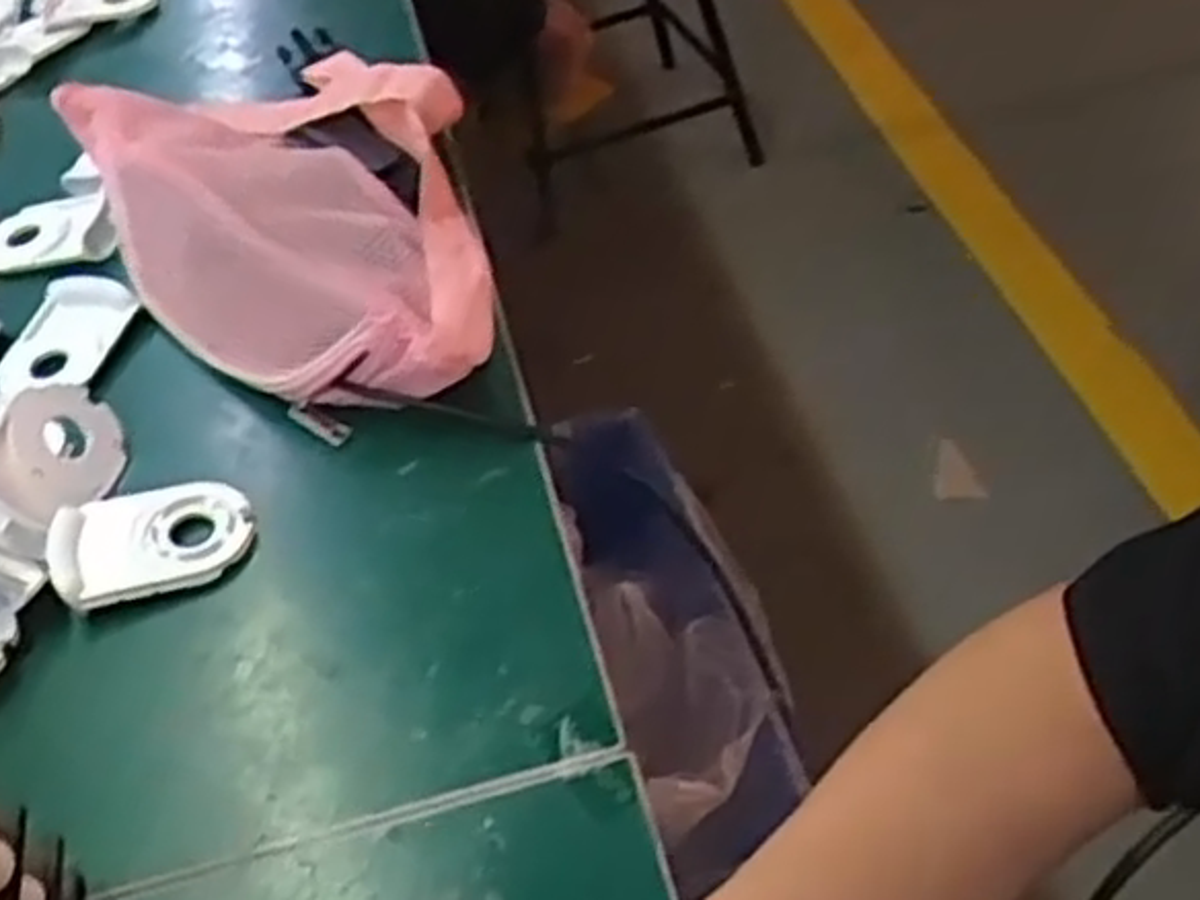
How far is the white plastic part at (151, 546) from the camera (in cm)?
60.6
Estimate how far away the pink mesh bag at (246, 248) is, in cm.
70.9
